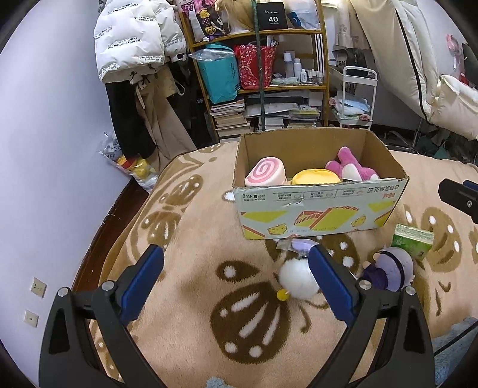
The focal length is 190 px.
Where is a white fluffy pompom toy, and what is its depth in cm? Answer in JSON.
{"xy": [295, 279], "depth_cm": 20.0}
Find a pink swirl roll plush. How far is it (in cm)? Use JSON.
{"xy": [264, 173], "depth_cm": 29.6}
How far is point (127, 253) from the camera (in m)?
0.32
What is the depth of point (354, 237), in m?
0.25
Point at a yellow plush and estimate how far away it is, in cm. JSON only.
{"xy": [315, 177], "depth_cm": 28.8}
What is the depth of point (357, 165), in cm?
26.8
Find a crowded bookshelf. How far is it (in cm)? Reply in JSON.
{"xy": [269, 98], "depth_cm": 94.6}
